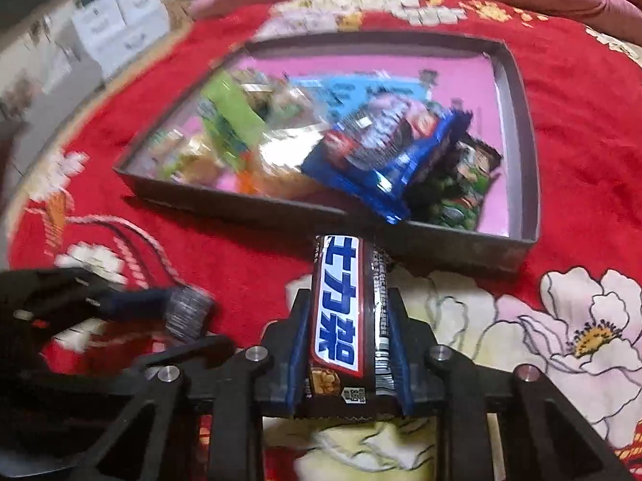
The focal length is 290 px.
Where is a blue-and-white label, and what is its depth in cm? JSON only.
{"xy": [338, 341], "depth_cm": 9.3}
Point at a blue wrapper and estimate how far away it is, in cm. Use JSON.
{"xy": [383, 147], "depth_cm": 12.1}
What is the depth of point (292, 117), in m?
0.176
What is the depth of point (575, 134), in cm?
16.5
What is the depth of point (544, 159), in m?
0.161
